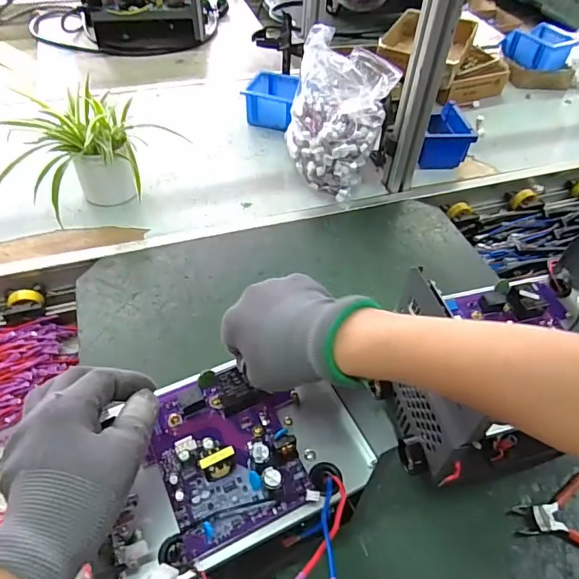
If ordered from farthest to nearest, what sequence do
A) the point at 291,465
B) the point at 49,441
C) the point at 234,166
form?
1. the point at 234,166
2. the point at 291,465
3. the point at 49,441

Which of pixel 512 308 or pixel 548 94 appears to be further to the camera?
pixel 548 94

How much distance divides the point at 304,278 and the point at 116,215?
0.507 meters

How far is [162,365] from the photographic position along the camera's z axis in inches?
22.74

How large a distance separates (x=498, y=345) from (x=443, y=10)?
21.46 inches

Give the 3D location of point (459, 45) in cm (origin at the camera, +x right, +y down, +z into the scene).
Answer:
(38.7, -55.5, 106.7)

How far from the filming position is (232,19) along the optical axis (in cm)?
136.5

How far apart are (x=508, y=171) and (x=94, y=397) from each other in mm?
853

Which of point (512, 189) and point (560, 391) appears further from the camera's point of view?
point (512, 189)

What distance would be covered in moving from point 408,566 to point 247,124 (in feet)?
2.692

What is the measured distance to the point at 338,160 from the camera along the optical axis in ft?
2.483

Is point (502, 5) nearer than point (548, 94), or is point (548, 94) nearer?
point (548, 94)

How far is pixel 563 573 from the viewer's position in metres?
0.446

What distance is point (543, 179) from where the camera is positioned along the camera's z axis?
3.060 feet

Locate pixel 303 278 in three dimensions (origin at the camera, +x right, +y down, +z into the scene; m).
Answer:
(0.011, -0.009, 0.368)

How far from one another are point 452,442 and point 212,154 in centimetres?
68.3

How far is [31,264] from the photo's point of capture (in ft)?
2.285

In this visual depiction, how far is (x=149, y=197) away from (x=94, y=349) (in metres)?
0.307

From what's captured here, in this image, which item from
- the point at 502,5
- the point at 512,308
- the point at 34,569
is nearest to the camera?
the point at 34,569

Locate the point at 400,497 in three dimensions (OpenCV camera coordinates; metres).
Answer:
(0.114, 0.214, 0.482)

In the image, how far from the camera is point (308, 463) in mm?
376

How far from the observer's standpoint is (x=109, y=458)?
0.904 ft

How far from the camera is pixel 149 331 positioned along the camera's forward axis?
61.2 cm
